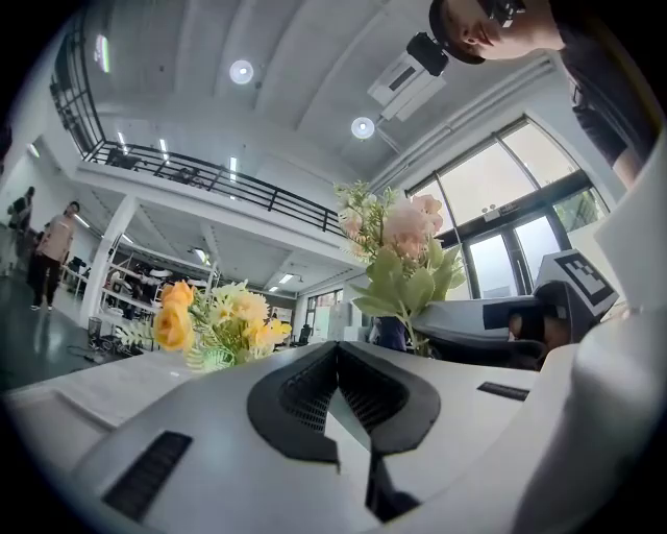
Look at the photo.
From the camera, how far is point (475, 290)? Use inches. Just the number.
73.3

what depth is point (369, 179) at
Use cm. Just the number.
458.4

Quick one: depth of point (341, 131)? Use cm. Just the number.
338.1

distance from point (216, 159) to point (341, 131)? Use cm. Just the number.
417.1

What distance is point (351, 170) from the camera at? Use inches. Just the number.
169.4

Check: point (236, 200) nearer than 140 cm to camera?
no

